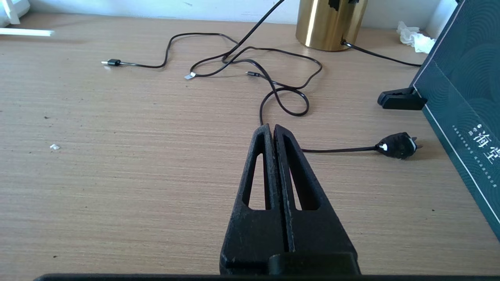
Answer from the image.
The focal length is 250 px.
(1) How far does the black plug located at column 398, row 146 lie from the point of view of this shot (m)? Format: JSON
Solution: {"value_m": 0.324}
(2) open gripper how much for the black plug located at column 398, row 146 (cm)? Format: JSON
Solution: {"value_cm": 3.5}
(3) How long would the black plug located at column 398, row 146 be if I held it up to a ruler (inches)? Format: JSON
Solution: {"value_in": 2.0}
